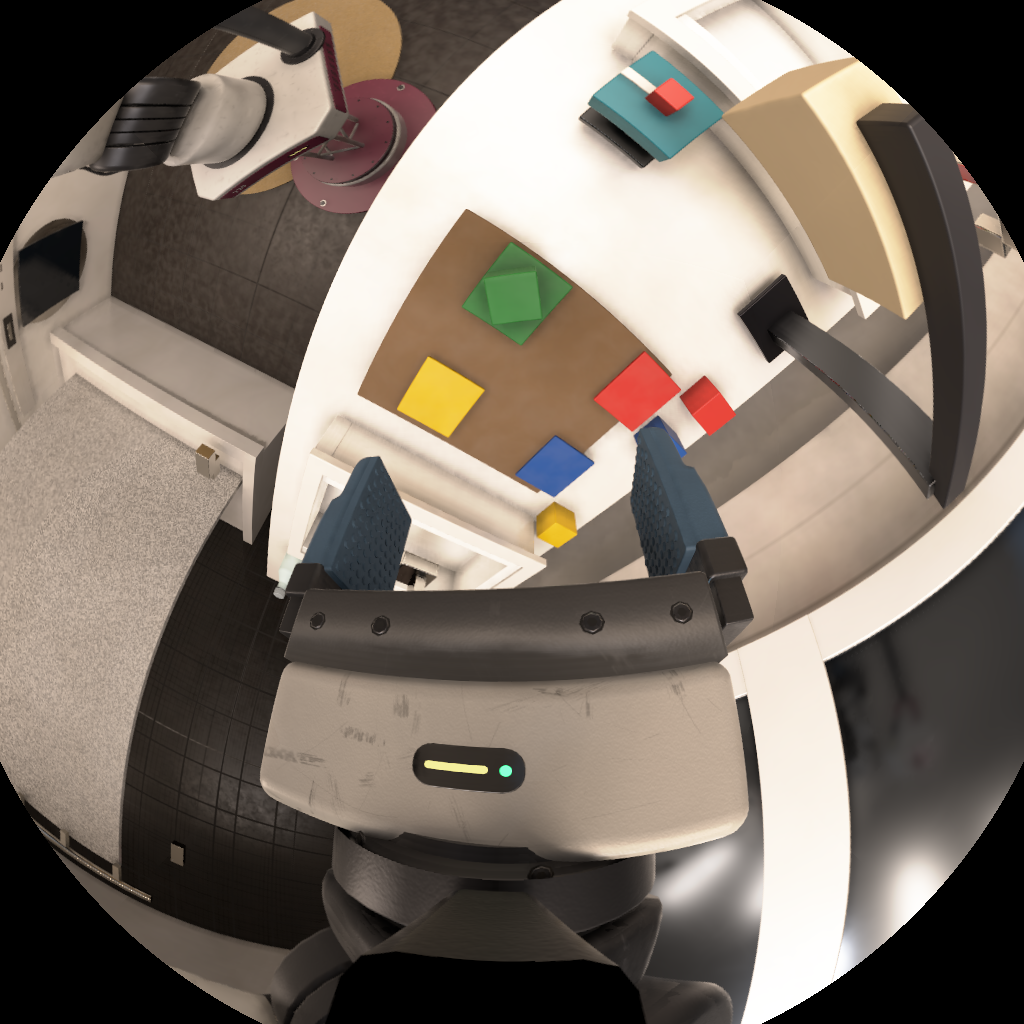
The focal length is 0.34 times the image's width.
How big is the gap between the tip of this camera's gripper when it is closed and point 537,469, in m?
0.420

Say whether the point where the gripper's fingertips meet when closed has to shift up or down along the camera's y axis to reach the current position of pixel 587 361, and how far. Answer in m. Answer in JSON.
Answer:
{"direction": "up", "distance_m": 0.183}

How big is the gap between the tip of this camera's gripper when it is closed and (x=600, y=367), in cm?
35.6

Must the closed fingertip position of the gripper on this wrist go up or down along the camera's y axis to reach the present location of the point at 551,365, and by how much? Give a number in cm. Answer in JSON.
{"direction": "up", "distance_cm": 17.8}

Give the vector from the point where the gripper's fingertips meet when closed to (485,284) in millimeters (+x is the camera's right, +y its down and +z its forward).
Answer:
(-26, -218, 165)

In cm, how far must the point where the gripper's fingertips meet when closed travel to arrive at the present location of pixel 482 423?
38.0

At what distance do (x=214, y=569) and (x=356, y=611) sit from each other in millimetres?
2069

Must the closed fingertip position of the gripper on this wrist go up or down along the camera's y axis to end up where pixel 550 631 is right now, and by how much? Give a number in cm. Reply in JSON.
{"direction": "down", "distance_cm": 3.5}

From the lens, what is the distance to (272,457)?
1273mm

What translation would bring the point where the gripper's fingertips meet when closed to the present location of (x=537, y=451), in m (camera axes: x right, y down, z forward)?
(0.040, -0.081, 0.396)

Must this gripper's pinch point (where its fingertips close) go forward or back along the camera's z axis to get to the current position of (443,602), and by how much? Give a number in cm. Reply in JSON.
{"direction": "back", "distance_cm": 6.2}

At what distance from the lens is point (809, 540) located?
36.9 centimetres

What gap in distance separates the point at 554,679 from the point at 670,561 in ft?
0.172

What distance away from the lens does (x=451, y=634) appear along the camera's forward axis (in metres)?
0.063

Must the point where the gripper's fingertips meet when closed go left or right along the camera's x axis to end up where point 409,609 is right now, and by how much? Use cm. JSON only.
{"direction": "left", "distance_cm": 2.1}

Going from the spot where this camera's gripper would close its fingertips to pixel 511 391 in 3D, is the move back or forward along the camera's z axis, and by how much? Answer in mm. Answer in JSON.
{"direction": "forward", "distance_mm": 319}

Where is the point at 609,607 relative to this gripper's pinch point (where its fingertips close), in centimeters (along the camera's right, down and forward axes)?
(1.9, 3.1, -6.9)

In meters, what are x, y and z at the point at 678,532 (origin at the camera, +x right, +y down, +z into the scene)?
(0.043, 0.005, 0.081)

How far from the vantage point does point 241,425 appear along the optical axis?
3.562ft

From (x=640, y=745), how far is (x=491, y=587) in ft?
2.106
